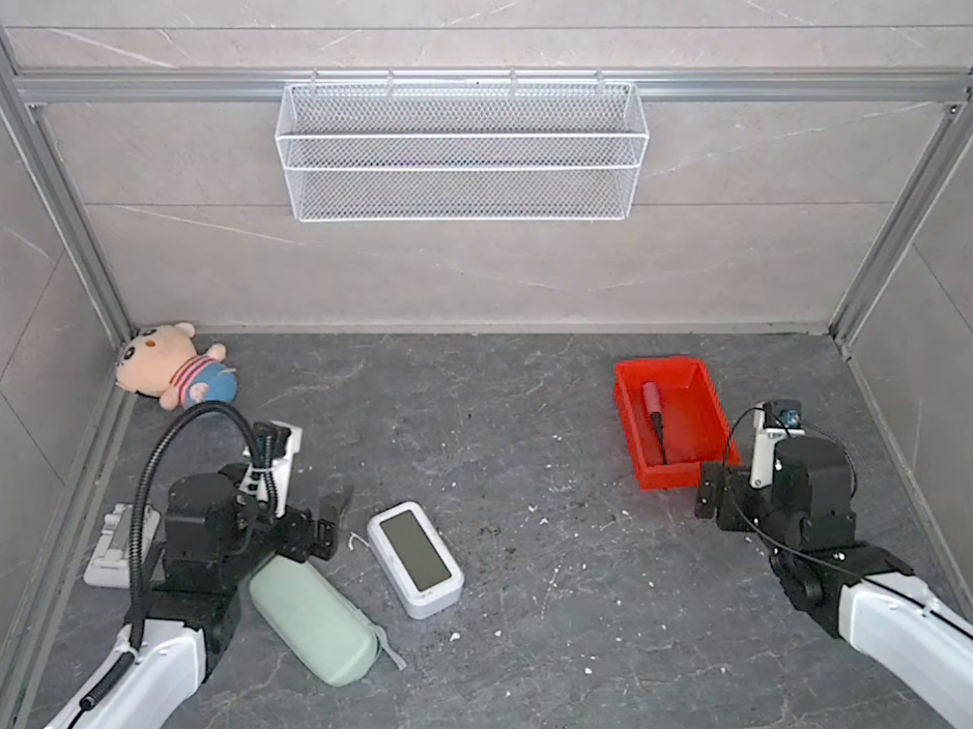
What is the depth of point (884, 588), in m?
0.60
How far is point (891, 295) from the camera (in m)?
1.18
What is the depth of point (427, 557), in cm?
92.5
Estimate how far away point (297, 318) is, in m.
1.26
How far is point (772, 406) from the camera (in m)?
0.78
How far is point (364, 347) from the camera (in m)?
1.22
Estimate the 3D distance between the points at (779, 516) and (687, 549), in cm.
27.0
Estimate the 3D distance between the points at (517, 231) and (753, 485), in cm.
52.8
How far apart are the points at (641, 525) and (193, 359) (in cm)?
68.0
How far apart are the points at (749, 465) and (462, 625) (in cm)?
38.4
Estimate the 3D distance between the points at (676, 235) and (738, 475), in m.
0.47
